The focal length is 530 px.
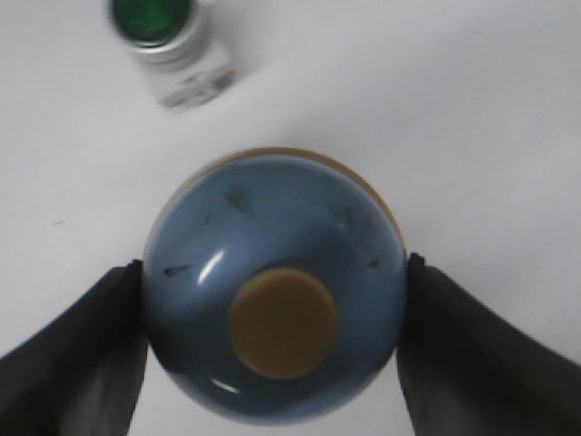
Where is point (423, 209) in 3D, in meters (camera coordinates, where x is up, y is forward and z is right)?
(0.004, 0.235, 0.059)

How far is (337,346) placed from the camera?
0.099 metres

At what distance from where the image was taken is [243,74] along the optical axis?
0.231 meters

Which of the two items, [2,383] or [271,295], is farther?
[271,295]

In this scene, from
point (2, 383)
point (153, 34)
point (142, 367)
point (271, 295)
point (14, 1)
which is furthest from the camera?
point (14, 1)

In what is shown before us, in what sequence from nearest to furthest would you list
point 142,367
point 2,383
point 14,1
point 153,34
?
point 2,383 → point 142,367 → point 153,34 → point 14,1

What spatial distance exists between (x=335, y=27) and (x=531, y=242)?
128 millimetres

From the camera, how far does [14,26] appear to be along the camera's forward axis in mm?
226

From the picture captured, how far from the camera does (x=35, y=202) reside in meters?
0.227

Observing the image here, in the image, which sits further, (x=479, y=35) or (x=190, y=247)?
(x=479, y=35)

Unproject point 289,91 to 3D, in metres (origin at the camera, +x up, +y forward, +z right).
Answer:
(0.056, 0.233, 0.000)

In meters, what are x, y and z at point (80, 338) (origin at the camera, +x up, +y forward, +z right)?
(-0.020, 0.087, -0.034)

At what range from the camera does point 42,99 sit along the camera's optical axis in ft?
0.744

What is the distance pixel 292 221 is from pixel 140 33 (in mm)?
92

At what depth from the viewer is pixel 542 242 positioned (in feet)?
0.779

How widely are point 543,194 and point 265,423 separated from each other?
0.600 feet

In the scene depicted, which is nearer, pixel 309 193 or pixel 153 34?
pixel 309 193

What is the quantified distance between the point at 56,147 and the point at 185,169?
57 mm

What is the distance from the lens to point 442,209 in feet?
0.771

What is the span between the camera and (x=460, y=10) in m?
0.236

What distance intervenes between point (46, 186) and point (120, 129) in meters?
0.040

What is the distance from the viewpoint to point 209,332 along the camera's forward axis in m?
0.099

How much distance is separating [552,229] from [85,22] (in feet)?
0.741
